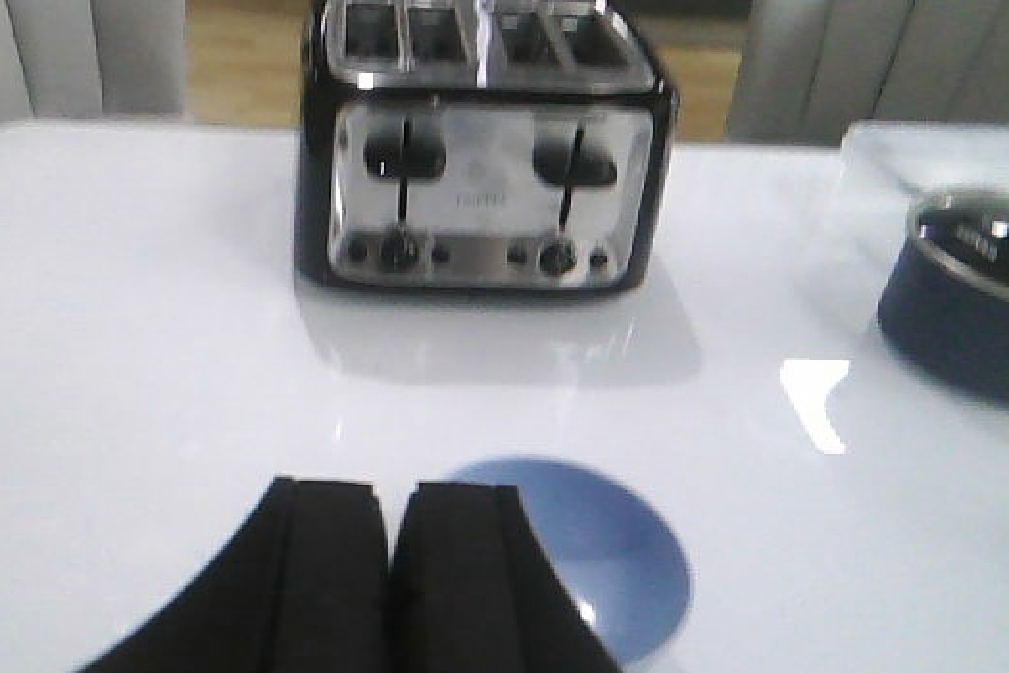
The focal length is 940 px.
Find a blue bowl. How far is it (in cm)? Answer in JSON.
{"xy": [614, 552], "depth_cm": 49.1}
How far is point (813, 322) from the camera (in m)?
0.709
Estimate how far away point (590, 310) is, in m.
0.708
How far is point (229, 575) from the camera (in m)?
0.092
